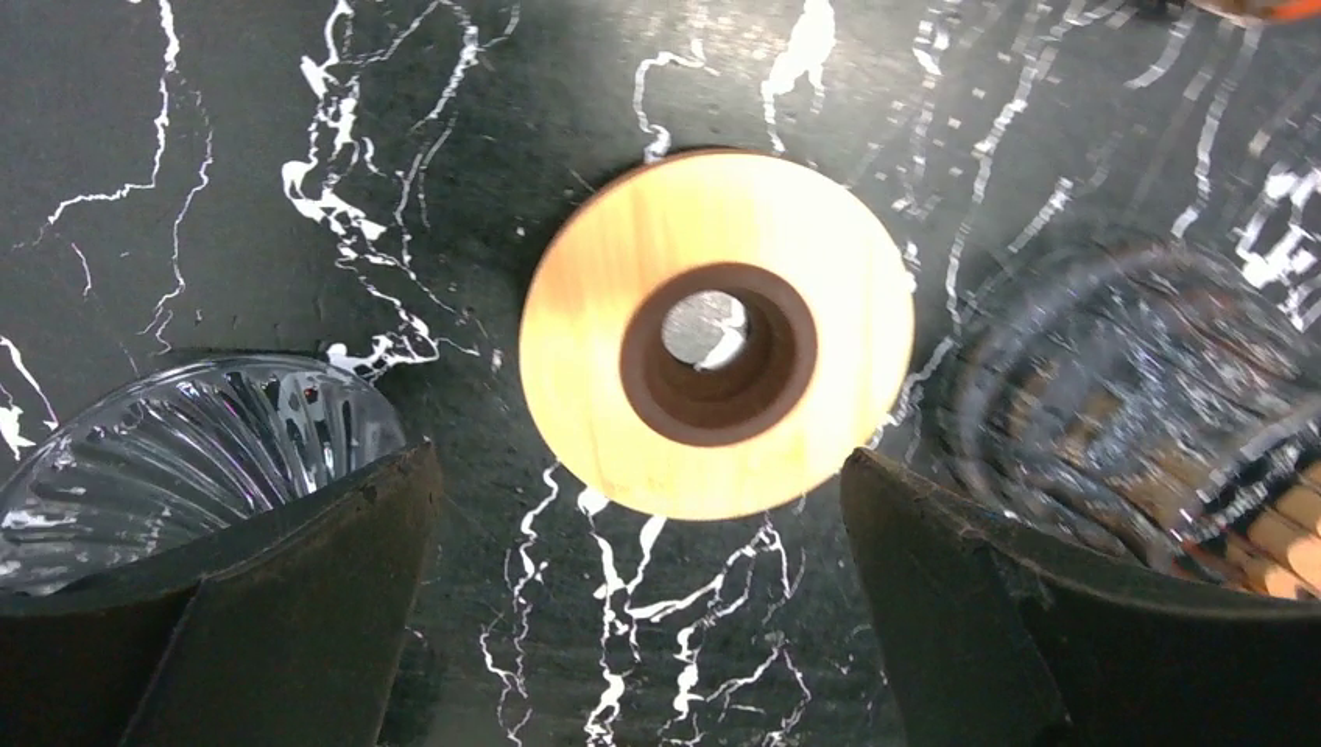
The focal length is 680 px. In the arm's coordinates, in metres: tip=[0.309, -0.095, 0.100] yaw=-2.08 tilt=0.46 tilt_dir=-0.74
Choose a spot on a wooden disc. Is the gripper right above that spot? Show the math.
Wooden disc: at (703, 444)
Spot straight below the gripper: (619, 361)
Offset right in the picture: about 0.027 m
Offset up in the picture: about -0.031 m
Picture right, in the arm's axes = (cos(yaw), sin(yaw)) = (cos(-2.08), sin(-2.08)) = (-0.487, -0.873)
Picture up, in the arm's axes = (-sin(yaw), cos(yaw)) = (0.873, -0.487)
Move = offset right * picture right + offset up * picture up = 0.027 * (-0.487, -0.873) + (-0.031) * (0.873, -0.487) = (-0.040, -0.008) m
New position = tip + move = (0.309, -0.095) + (-0.040, -0.008) = (0.269, -0.103) m
Distance to move = sqrt((-0.040)^2 + (-0.008)^2) = 0.041 m
Lined up (within 0.02 m)? 0.041 >= 0.02, so no
